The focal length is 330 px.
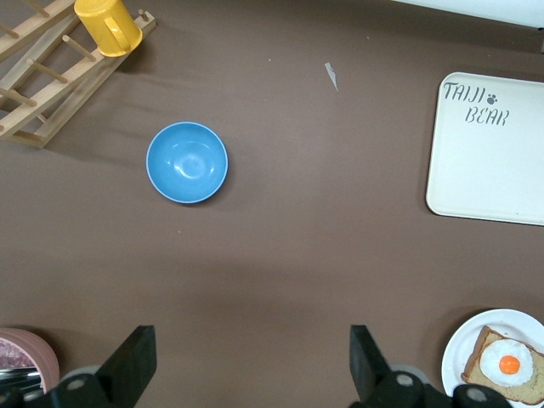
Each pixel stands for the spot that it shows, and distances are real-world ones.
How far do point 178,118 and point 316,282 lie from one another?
391 mm

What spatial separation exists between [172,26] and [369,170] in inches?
17.22

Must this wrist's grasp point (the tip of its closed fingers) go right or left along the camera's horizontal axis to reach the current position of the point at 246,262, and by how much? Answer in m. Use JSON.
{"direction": "left", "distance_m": 0.043}

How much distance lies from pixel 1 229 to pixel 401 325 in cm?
75.8

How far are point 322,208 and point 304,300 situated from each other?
175 millimetres

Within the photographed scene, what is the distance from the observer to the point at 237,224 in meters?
0.60

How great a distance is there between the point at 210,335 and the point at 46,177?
412mm

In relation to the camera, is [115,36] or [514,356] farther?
[514,356]

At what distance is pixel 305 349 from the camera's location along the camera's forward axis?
2.033ft

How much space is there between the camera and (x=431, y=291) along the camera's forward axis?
0.62 meters

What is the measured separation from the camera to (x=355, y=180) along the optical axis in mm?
607

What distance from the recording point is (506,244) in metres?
0.62

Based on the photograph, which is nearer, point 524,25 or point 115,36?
point 115,36

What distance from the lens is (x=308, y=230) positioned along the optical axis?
0.61m

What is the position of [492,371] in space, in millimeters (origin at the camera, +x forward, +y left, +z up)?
(599, -399, -299)

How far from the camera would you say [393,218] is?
24.15 inches

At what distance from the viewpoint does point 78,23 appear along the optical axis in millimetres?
571

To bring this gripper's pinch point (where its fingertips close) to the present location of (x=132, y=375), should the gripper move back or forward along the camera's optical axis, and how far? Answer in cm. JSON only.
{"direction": "back", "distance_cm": 3.8}

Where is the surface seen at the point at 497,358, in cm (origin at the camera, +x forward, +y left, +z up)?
(59.7, -40.7, -27.5)

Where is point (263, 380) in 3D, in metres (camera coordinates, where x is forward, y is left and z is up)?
(0.620, 0.021, -0.326)

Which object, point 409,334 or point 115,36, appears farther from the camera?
point 409,334

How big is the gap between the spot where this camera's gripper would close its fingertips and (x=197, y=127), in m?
0.45

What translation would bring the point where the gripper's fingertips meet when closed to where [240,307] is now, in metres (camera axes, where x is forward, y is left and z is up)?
(0.446, 0.054, -0.122)

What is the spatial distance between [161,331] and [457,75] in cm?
72.5

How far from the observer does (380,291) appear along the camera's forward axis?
61.9 centimetres
